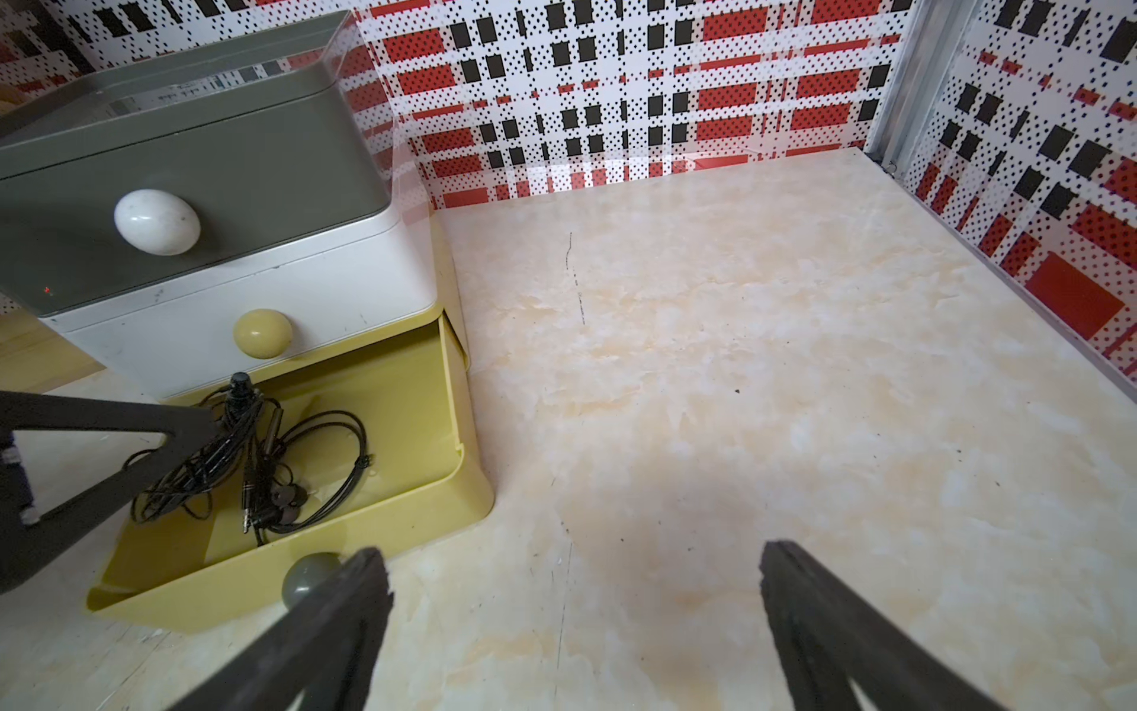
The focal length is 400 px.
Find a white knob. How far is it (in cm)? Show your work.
Pixel: (156, 220)
Edge pixels: (147, 251), (166, 192)
Apparent size = √((166 − 147)² + (251 − 192)²) = 62 px
Physical size ≈ 2.8 cm
Depth = focal length × physical size / apparent size = 400 × 2.8 / 62 = 18.1 cm
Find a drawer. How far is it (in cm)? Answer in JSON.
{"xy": [353, 287], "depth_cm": 25.7}
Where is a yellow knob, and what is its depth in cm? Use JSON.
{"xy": [262, 329], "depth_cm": 23.8}
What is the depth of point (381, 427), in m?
0.316
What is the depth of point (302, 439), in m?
0.319
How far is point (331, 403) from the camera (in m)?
0.338
